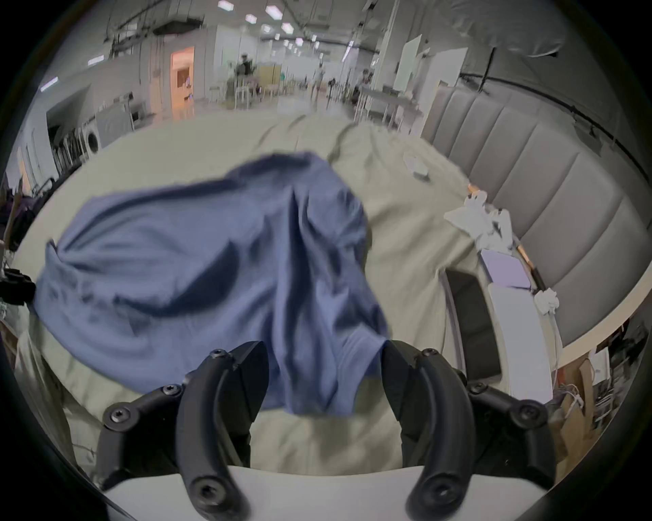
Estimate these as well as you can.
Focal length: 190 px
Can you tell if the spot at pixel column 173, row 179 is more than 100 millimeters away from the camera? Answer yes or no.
yes

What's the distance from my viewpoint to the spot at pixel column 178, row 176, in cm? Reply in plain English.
The spot at pixel column 178, row 176 lies at roughly 28.6 centimeters from the camera.

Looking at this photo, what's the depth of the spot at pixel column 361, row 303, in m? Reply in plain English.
From the lens, the spot at pixel column 361, row 303 is about 0.171 meters away.

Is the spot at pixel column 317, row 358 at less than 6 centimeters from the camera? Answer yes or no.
no

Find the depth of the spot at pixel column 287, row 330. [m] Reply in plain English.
The estimated depth of the spot at pixel column 287, row 330 from the camera is 0.151 meters.

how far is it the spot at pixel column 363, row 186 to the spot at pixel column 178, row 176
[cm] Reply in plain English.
A string stretched from the spot at pixel column 363, row 186 to the spot at pixel column 178, row 176 would measure 36.9 centimeters.

